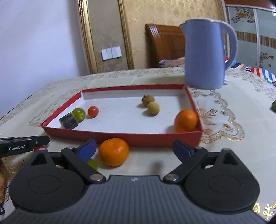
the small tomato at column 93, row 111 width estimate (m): 0.029
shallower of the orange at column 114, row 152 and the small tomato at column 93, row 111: orange
